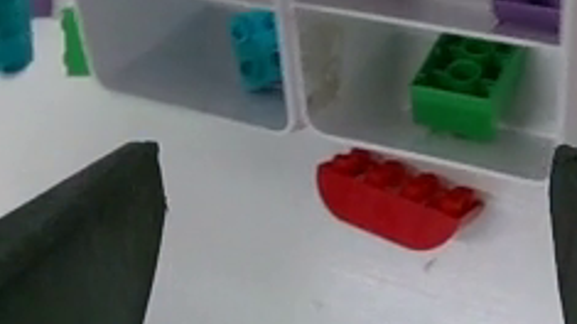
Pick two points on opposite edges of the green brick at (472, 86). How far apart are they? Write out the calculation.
True span: about 3.6 cm
Edge pixels: (422, 70), (512, 100)
Span in pixels = sqrt((512 - 422)^2 + (100 - 70)^2) = 95 px
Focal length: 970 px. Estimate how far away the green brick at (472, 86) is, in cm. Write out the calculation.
Depth = focal length * true span / span in pixels = 970 * 3.6 / 95 = 36.8 cm
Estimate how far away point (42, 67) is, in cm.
48.5
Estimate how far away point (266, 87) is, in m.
0.402
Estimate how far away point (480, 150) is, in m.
0.343
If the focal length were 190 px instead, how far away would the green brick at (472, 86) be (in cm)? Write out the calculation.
Depth = focal length * true span / span in pixels = 190 * 3.6 / 95 = 7.2 cm
